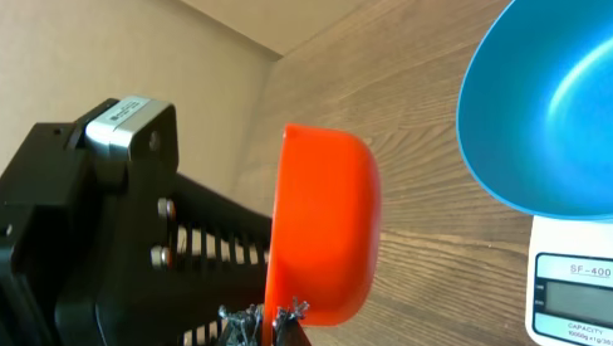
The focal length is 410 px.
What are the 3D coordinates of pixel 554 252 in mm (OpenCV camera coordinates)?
(169, 54, 289)

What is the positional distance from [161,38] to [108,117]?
76.5cm

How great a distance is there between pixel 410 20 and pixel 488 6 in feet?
0.415

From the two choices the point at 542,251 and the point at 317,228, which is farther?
the point at 542,251

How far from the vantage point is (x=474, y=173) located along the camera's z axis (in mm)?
260

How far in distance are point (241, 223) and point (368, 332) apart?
0.344 metres

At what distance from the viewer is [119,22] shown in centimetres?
77.8

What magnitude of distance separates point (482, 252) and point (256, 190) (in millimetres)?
518

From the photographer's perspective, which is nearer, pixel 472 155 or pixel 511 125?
pixel 472 155

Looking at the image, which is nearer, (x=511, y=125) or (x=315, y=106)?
(x=511, y=125)

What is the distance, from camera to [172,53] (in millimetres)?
839

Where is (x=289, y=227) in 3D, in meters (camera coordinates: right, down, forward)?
(-0.004, 0.012, 0.091)

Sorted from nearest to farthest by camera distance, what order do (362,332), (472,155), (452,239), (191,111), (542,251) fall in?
(472,155) → (542,251) → (452,239) → (362,332) → (191,111)

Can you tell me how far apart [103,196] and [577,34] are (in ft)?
1.015

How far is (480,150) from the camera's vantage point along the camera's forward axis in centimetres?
28.0

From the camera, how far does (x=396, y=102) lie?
52.7 centimetres

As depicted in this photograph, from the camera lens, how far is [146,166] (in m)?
0.133

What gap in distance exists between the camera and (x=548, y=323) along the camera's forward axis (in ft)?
0.922

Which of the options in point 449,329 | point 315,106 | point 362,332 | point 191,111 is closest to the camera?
point 449,329

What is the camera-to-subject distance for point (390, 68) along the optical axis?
0.563 meters

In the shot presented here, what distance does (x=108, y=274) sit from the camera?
0.325ft

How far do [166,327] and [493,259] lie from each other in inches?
12.24

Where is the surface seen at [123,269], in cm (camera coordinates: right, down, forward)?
(-4.7, 2.5, 10.0)
